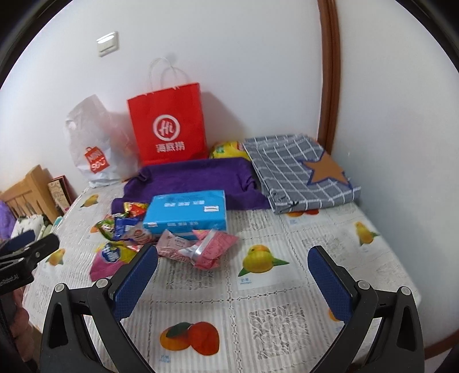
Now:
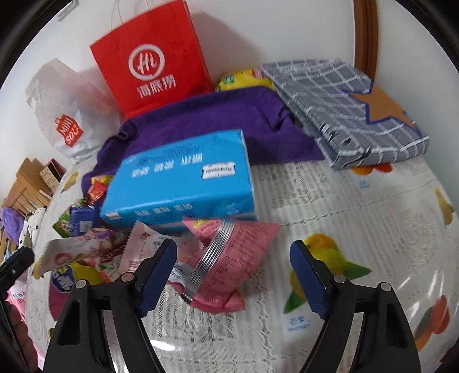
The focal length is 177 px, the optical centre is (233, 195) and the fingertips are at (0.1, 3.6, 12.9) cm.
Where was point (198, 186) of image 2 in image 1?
[201, 214]
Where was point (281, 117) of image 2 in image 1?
[248, 183]
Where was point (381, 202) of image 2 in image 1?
[303, 231]
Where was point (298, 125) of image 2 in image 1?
[258, 188]
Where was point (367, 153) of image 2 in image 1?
[295, 203]
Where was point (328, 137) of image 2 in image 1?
[272, 196]
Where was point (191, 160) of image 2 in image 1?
[198, 203]
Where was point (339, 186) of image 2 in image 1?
[276, 222]
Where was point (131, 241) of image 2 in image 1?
[161, 238]
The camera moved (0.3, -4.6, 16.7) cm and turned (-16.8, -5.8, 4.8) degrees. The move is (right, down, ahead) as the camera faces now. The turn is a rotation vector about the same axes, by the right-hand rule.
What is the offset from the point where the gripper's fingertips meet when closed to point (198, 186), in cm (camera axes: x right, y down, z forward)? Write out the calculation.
In image 1: (201, 214)
Lens distortion: small
Corrected for the turn = (201, 214) rotated by (16.8, 5.8, -4.8) degrees = (219, 164)
Disparity in y = 164 − 186 = -22 px
Pixels from centre = 164 − 195 = -31 px
Depth = (focal length × move down − pixels from centre × move ahead) / disparity = (177 × (-4.6) − (-31) × 16.7) / (-22) = (-814.2 − (-517.7)) / (-22) = -296.5 / (-22) = 13.5 cm
Right of the camera = (x − centre x) × depth / focal length = (198 − 233) × 13.5 / 177 = -2.7 cm
Down from the camera = (y − centre y) × depth / focal length = (186 − 195) × 13.5 / 177 = -0.7 cm
From the fingertips = (right, down, depth) − fingertips = (-2.7, -0.7, 13.5) − (0.1, 3.6, 12.9) = (-2.8, -4.3, 0.6) cm
Between the fingers? no
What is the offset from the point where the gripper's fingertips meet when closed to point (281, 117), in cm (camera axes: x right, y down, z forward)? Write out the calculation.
In image 1: (248, 183)
Lens distortion: too large to triangulate
Estimated depth ≈ 21.8 cm
Right of the camera ≈ 6.5 cm
Down from the camera ≈ -10.5 cm
From the fingertips = (right, down, depth) − fingertips = (6.5, -10.5, 21.8) − (0.1, 3.6, 12.9) = (6.4, -14.1, 8.9) cm
Between the fingers? no
